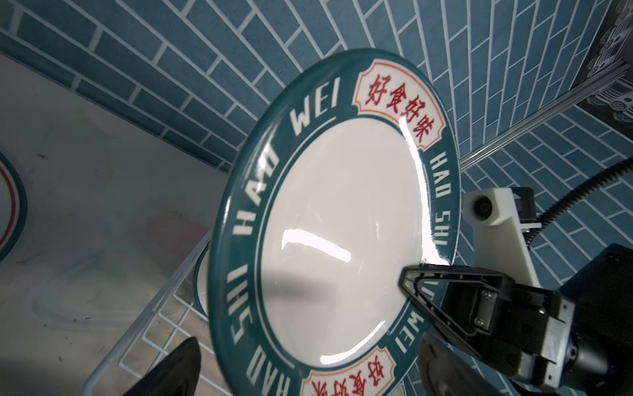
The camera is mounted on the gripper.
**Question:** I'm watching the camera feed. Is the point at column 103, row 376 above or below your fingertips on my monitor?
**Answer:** Below.

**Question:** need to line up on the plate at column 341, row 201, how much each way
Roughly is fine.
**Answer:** Right: 20 millimeters, up: 40 millimeters.

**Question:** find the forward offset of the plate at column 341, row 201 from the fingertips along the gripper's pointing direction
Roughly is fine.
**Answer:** 50 millimeters.

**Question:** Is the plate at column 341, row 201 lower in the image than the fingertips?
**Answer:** No.

